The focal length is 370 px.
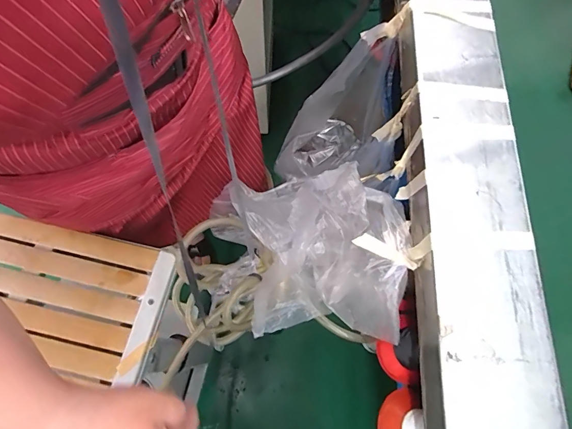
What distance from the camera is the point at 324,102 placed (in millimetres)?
603

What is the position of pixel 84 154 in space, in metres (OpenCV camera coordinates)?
(-0.177, -0.052, 0.322)

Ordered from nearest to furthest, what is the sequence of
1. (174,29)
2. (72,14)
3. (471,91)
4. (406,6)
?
(72,14), (174,29), (471,91), (406,6)

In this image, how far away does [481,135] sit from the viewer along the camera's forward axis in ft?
1.139

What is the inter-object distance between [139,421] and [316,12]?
1319mm

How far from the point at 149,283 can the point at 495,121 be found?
44.2 cm

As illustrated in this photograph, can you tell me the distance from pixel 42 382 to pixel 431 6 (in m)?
0.498

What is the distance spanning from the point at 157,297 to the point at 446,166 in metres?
0.377

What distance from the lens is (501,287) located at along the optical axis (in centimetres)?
29.6

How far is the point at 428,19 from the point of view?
39.3 cm

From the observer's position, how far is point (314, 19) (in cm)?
127.2

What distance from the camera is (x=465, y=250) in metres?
0.307

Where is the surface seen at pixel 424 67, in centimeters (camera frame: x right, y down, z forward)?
(14.0, -14.9, 37.2)

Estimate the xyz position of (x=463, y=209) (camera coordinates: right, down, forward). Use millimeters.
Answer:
(155, -5, 321)

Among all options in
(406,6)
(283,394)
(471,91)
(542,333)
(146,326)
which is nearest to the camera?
(542,333)

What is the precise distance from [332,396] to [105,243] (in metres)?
0.681

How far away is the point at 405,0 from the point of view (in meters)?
0.411

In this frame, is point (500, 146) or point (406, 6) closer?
point (500, 146)

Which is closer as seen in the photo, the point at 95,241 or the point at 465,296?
the point at 465,296

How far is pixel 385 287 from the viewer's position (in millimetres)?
336

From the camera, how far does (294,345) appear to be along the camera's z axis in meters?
0.952

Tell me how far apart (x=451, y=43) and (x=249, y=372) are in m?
0.852

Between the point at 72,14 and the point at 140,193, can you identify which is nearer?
the point at 72,14
